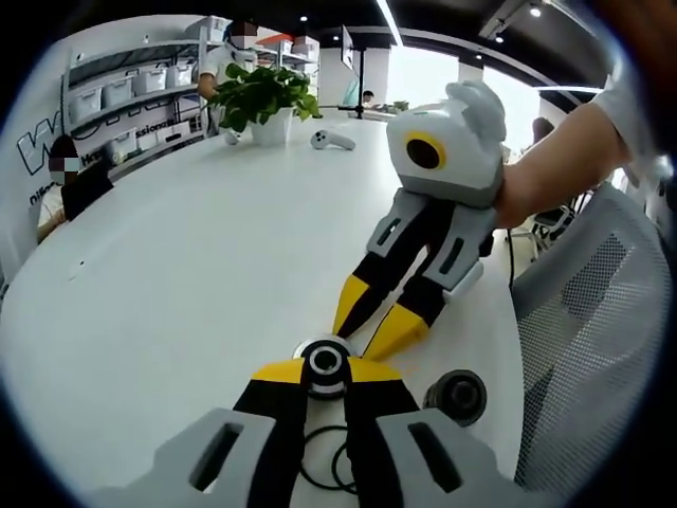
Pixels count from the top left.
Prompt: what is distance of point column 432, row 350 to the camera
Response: 14.9 centimeters

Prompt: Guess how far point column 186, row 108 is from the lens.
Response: 172.8 centimeters

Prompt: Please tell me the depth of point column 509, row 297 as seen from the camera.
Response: 18.9 centimeters

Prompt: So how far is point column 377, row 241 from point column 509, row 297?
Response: 17.0 centimeters

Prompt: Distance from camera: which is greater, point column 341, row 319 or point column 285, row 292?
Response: point column 285, row 292

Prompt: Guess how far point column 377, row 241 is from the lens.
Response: 16.7 centimeters

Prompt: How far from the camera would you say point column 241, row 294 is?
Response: 18.5 centimeters

